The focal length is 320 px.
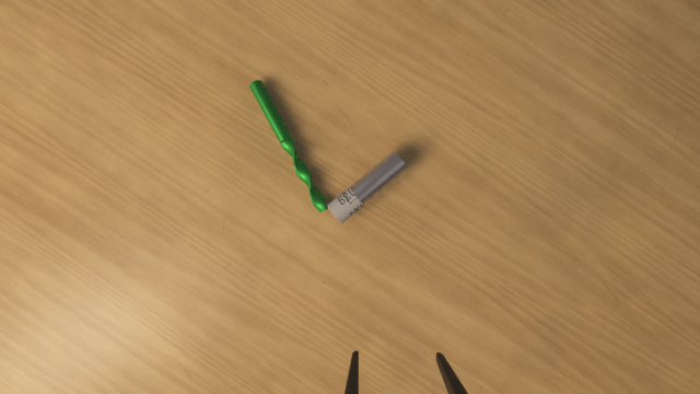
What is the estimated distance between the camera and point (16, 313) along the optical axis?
0.899 ft

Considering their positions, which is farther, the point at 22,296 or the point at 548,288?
the point at 22,296

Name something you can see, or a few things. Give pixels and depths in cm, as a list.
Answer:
- battery (368, 186): 23.3 cm

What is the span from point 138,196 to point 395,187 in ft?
0.692

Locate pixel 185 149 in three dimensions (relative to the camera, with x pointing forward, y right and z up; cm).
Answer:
(25.6, -13.3, 3.8)

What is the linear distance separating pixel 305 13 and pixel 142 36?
0.131 meters

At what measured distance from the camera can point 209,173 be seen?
25.7cm

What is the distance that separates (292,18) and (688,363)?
412 millimetres

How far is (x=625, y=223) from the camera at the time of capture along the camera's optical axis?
0.801 feet

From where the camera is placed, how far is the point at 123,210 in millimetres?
263

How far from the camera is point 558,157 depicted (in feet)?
0.796

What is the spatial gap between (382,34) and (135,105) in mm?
205

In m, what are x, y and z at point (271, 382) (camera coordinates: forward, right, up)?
(0.268, -0.066, -0.157)

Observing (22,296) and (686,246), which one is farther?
(22,296)

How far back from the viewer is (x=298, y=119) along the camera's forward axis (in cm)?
25.0

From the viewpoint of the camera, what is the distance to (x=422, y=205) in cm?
25.0

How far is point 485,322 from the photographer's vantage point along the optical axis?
25.5 cm
